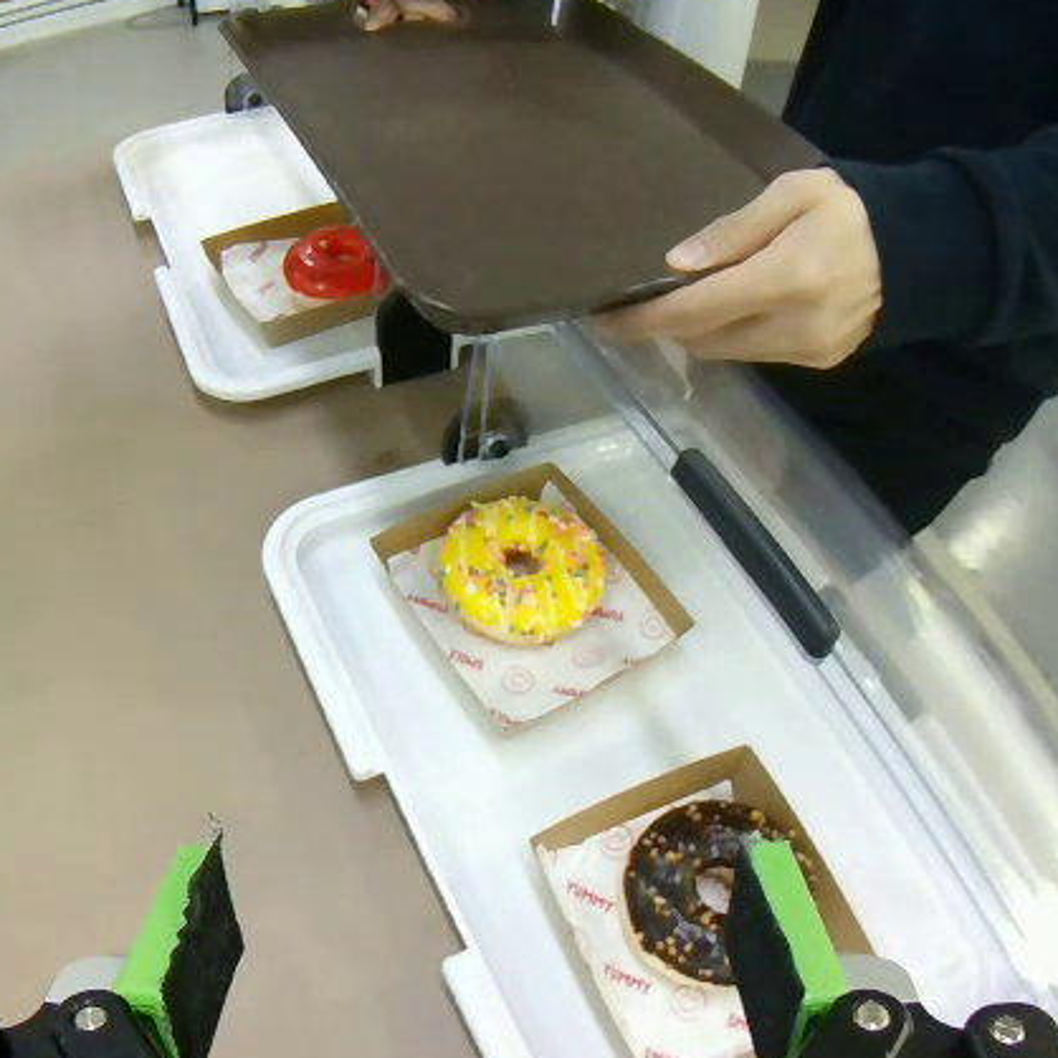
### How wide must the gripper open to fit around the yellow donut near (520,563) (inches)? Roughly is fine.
4 inches

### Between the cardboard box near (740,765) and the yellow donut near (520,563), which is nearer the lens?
the cardboard box

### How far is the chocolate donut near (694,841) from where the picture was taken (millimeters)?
421 millimeters

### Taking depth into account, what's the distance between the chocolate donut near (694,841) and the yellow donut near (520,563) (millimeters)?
183 millimeters

